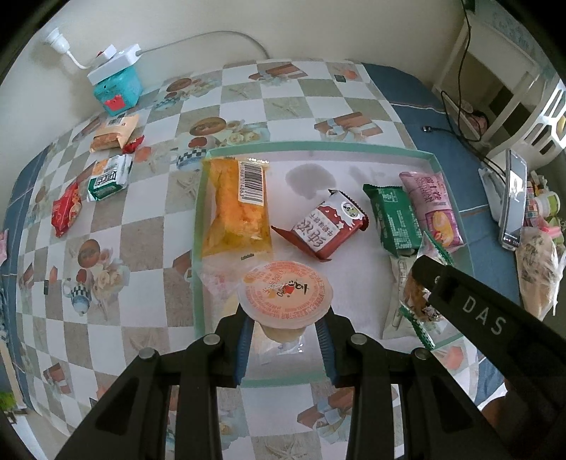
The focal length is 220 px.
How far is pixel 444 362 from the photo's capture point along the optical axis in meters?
0.170

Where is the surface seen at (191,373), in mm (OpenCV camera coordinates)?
(-30, 42, 57)

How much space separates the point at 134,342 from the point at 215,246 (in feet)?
0.484

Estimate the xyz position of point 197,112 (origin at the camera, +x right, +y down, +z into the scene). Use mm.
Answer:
(-130, -201, 273)

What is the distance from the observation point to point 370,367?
0.198 feet

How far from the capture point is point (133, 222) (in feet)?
0.712

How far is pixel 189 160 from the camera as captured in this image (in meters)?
0.243

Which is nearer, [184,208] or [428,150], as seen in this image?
[184,208]

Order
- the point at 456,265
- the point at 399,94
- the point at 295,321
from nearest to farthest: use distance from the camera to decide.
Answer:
1. the point at 295,321
2. the point at 456,265
3. the point at 399,94

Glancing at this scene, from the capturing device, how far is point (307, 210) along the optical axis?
0.222 m

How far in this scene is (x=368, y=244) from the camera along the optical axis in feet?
0.697

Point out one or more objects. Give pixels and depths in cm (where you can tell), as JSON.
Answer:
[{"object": "red pack", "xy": [65, 208]}, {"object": "beige pack", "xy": [113, 132], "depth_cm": 22.5}, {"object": "pink roll pack", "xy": [433, 205], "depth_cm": 19.1}, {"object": "green pack", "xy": [396, 219], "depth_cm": 19.3}, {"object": "red-white pack", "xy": [327, 226], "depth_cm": 19.0}, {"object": "power strip", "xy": [116, 63]}]

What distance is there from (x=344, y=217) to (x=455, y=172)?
0.825 feet

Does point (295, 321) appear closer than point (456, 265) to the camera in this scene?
Yes

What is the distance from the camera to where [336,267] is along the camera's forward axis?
8.08 inches

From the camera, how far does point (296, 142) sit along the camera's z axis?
0.217 meters

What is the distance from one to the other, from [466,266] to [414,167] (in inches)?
5.79

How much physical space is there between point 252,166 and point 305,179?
6.6 cm
